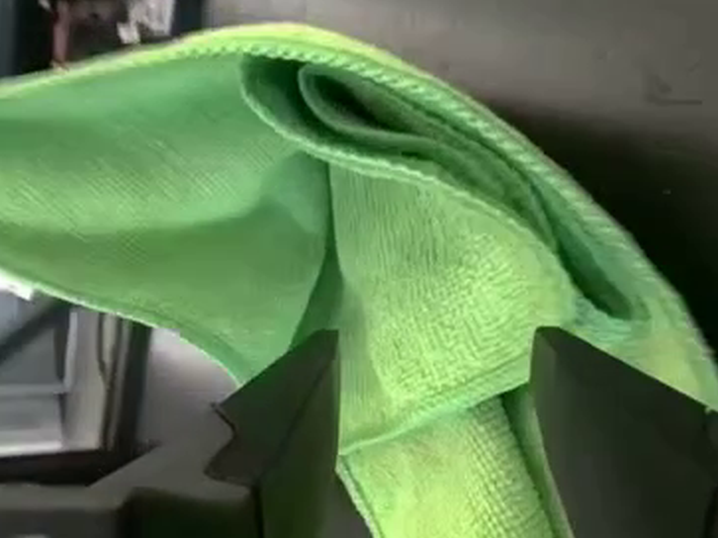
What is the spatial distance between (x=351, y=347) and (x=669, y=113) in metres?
0.10

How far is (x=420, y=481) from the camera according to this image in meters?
0.17

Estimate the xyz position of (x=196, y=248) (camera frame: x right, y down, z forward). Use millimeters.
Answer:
(-44, -6, 174)

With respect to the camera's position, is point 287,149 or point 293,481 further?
point 287,149

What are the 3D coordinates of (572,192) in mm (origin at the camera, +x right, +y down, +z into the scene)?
(40, -14, 119)

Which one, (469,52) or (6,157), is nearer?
(6,157)

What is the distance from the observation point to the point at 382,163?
13.7 centimetres

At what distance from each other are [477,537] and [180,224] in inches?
4.23

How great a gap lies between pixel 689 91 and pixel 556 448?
0.08 m

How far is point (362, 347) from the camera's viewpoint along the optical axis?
0.580 ft

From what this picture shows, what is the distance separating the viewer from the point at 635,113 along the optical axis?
0.13 metres

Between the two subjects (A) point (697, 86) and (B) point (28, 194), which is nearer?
(A) point (697, 86)

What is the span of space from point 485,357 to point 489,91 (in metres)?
0.07

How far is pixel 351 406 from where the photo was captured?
0.18 m

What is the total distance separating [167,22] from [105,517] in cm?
48.1

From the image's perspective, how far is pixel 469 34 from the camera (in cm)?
18.3

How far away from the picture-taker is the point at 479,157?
0.13 meters

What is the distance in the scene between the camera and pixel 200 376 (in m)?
0.40

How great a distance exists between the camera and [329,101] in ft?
0.47

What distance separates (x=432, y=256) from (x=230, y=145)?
0.06 metres

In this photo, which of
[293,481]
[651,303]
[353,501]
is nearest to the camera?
[293,481]

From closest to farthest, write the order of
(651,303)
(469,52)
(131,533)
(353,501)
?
(131,533) → (651,303) → (469,52) → (353,501)

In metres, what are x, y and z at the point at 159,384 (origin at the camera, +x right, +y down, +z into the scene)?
(-0.156, 0.090, 0.507)
